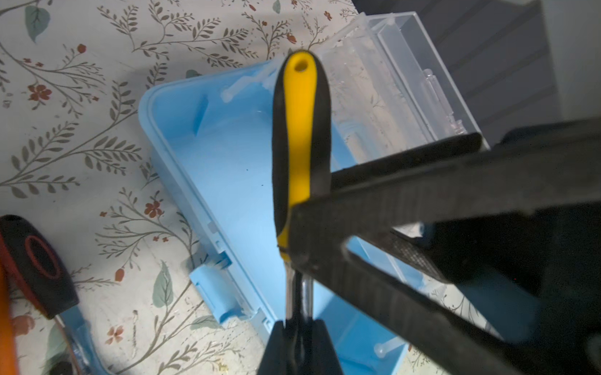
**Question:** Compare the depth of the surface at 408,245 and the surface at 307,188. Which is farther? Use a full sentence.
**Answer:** Of the pair the surface at 408,245 and the surface at 307,188, the one farther out is the surface at 408,245.

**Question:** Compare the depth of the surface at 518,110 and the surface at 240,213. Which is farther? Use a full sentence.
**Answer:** Of the pair the surface at 518,110 and the surface at 240,213, the one farther out is the surface at 518,110.

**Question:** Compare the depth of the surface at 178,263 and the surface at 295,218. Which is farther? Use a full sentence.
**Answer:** Of the pair the surface at 178,263 and the surface at 295,218, the one farther out is the surface at 178,263.

